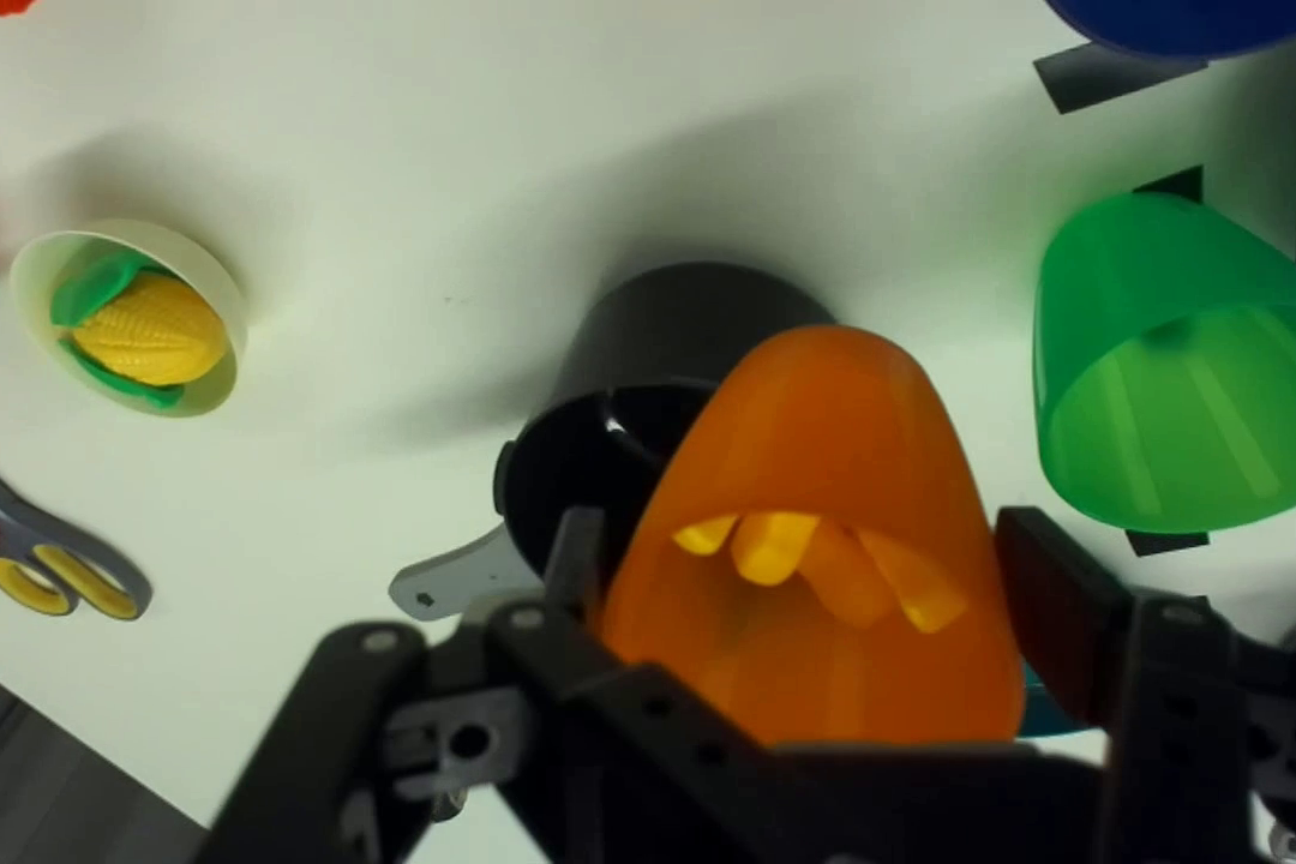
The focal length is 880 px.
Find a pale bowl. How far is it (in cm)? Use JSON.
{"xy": [37, 287], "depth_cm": 31.4}
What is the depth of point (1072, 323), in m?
0.238
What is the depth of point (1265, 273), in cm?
21.4
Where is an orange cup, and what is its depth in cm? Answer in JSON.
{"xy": [828, 419], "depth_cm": 15.6}
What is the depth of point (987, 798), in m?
0.088
